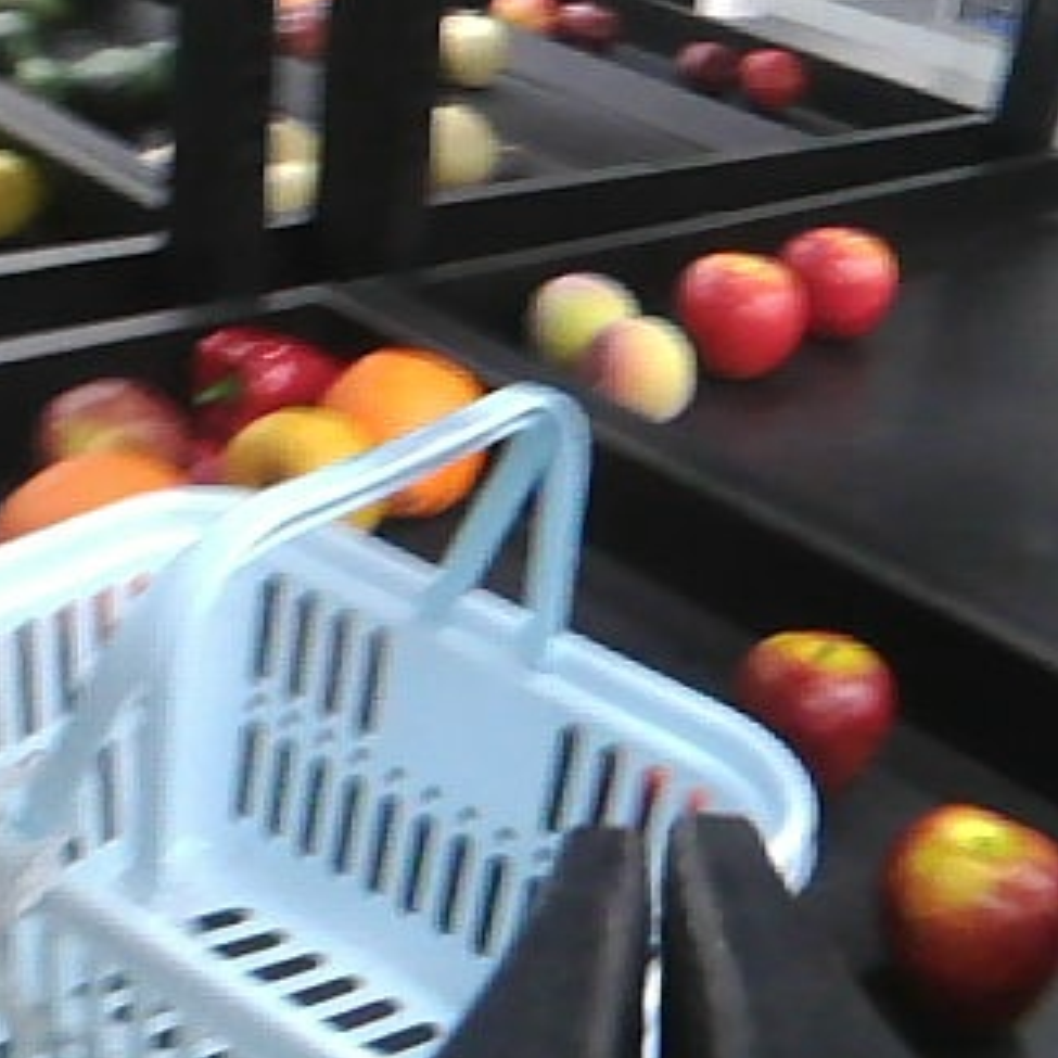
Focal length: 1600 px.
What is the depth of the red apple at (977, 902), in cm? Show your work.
True size ≈ 8.2 cm
Edge pixels: (939, 1019), (1006, 818)
Apparent size = √((1006 − 939)² + (1019 − 818)²) = 212 px
Distance from the camera = focal length × true size ÷ apparent size = 1600 × 8.2 ÷ 212 = 61.9 cm
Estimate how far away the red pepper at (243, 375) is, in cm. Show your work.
True size ≈ 7.7 cm
Edge pixels: (194, 395), (315, 346)
Apparent size = √((315 − 194)² + (395 − 346)²) = 131 px
Distance from the camera = focal length × true size ÷ apparent size = 1600 × 7.7 ÷ 131 = 94.0 cm
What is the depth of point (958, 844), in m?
0.620
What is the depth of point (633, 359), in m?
1.057
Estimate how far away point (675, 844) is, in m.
0.115
